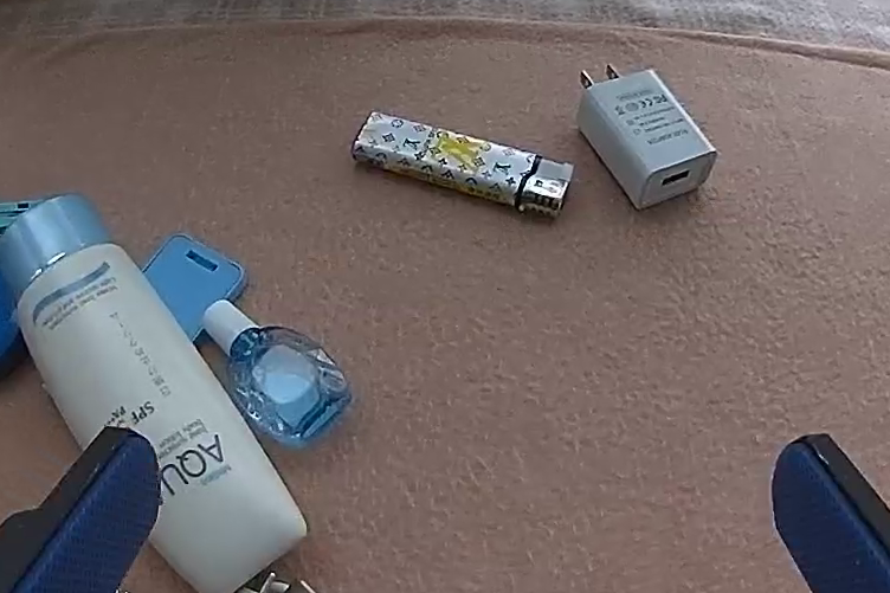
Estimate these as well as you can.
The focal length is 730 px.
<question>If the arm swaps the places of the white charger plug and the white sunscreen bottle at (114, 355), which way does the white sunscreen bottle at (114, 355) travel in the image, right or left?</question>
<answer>Right</answer>
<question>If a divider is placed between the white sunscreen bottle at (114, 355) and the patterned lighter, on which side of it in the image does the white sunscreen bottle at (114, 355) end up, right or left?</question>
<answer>Left</answer>
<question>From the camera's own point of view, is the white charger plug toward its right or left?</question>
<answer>Right</answer>
